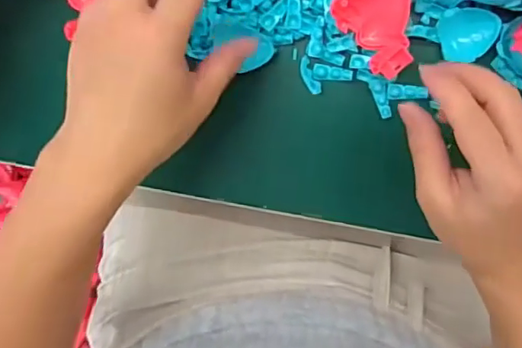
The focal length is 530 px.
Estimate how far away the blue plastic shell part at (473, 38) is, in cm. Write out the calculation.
Opposite edges: (436, 30), (501, 30)
Real size ≈ 4.6 cm
Size in the image = 501 − 436 = 65 px
Depth = focal length × real size / size in the image = 530 × 4.6 / 65 = 37.5 cm
